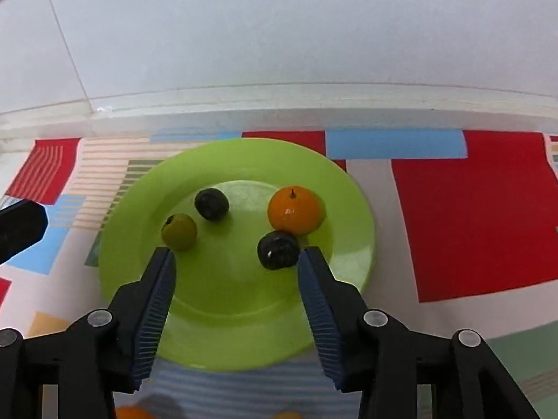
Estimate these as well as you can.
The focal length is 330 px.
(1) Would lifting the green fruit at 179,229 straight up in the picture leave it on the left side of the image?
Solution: yes
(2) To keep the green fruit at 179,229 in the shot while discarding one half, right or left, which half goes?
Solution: right
